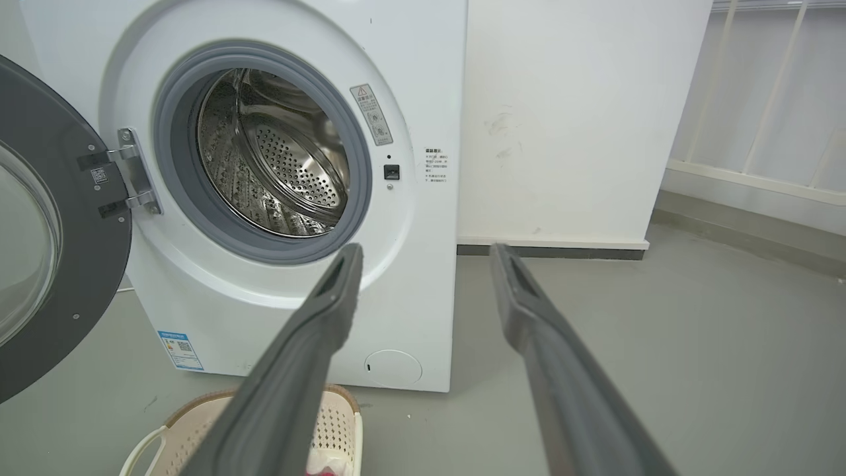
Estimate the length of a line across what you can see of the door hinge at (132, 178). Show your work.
Real size ≈ 11.4 cm
Edges: (117, 133), (142, 205)
Size in the image = √((142 − 117)² + (205 − 133)²) = 76 px
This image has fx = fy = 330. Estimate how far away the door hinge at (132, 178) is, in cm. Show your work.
Distance = focal length × real size ÷ size in the image = 330 × 11.4 ÷ 76 = 49.5 cm
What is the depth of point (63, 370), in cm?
74.7
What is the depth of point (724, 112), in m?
1.288
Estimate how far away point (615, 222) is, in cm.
106.9
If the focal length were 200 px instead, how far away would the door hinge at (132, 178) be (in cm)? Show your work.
Distance = focal length × real size ÷ size in the image = 200 × 11.4 ÷ 76 = 30.0 cm
